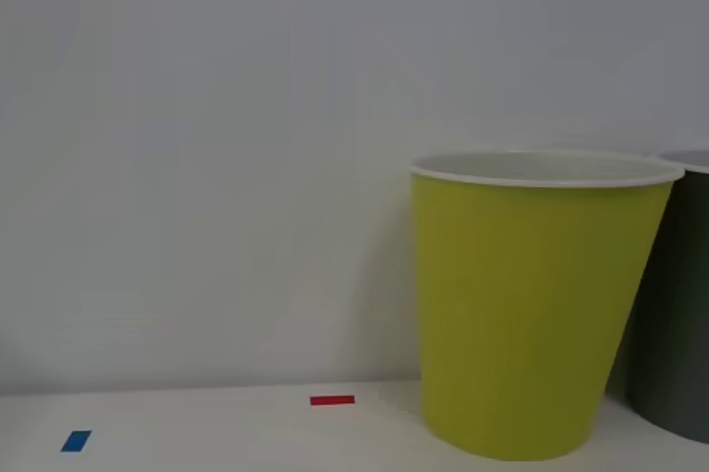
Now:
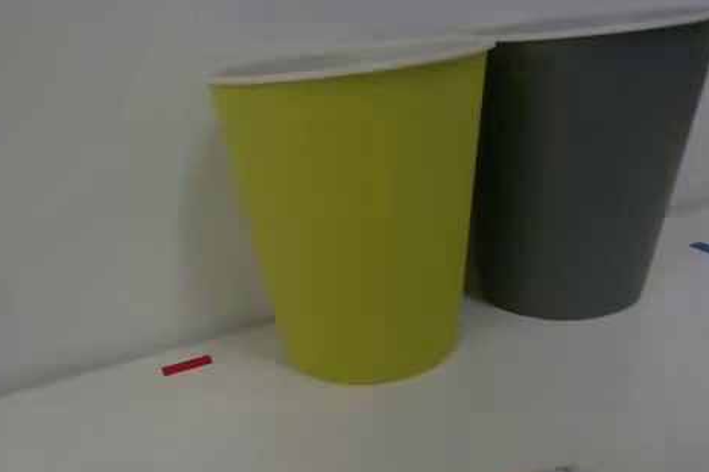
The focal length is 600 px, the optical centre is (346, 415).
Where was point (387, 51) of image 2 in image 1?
[580, 160]
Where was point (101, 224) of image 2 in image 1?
[293, 267]
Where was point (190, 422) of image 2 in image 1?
[324, 452]
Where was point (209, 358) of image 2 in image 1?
[353, 398]
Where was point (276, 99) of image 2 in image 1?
[464, 197]
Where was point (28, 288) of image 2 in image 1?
[222, 307]
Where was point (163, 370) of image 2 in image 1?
[311, 400]
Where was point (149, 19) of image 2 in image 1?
[376, 109]
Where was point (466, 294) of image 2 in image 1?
[607, 396]
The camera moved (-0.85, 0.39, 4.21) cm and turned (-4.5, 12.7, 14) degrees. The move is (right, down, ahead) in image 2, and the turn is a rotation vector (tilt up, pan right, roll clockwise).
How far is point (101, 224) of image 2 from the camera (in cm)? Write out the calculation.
Match in image 1: (293, 267)
Lens distortion: small
With the camera's turn undone = (293, 267) rotated by (4.5, -12.7, -14) degrees = (109, 243)
Shift in y = 243 − 224 = 19 px
Pixels from centre = 243 − 415 = -172 px
Depth = (focal length × move down − pixels from centre × move ahead) ÷ shift = (600 × 0.39 − (-172) × 4.21) ÷ 19 = (234 − (-724.12)) ÷ 19 = 958.12 ÷ 19 = 50.4 cm
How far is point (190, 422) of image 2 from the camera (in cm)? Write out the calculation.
Match in image 1: (324, 452)
Lens distortion: small
With the camera's turn undone = (324, 452) rotated by (4.5, -12.7, -14) degrees = (193, 426)
Shift in y = 426 − 422 = 4 px, too small to triangulate
Depth ≈ 47.3 cm
